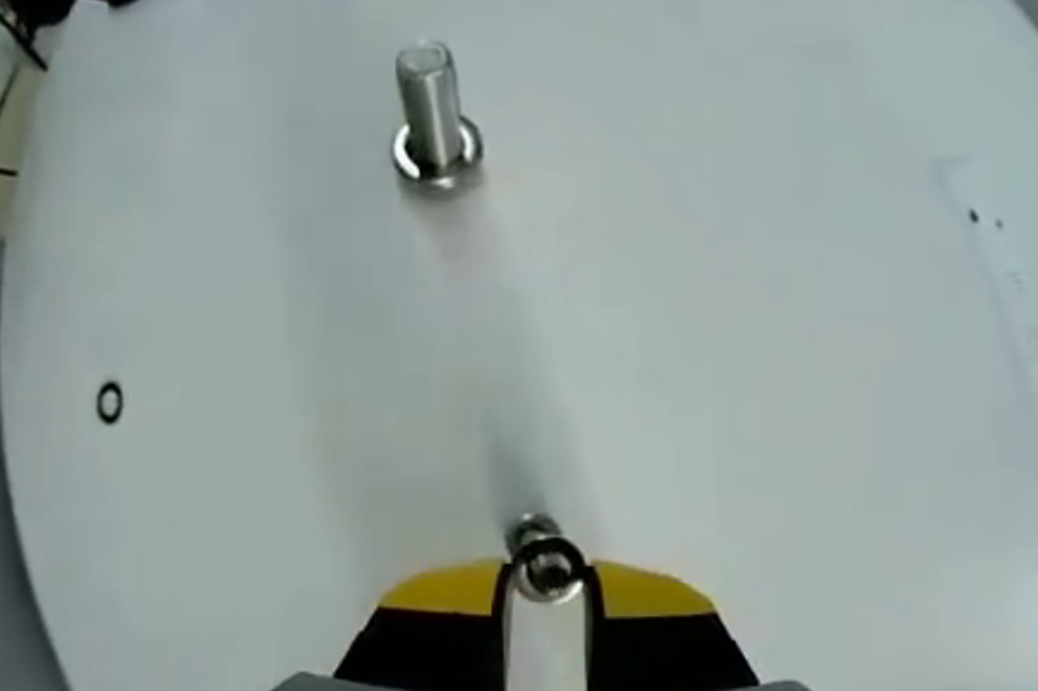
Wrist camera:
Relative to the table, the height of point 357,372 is 0.0 cm.
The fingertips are 4.6 cm off the table.
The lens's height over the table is 18.2 cm.
